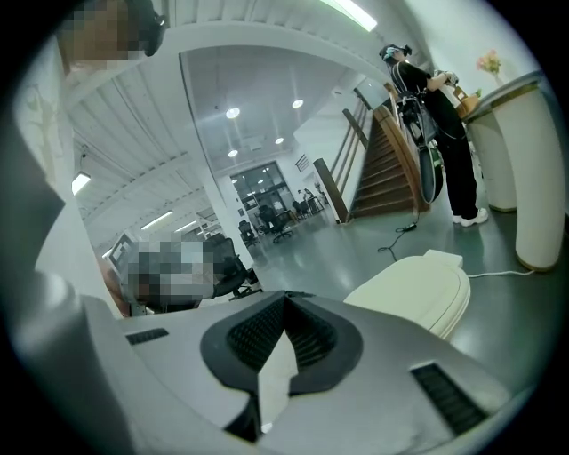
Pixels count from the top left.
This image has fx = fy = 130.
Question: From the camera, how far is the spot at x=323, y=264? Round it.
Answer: approx. 141 cm

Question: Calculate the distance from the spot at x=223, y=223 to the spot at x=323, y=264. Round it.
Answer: approx. 210 cm

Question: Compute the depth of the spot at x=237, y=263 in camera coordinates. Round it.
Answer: approx. 203 cm

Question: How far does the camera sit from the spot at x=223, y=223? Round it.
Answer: approx. 260 cm

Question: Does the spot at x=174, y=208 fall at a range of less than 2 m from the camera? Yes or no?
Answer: no

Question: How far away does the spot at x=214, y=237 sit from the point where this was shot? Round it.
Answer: approx. 202 cm

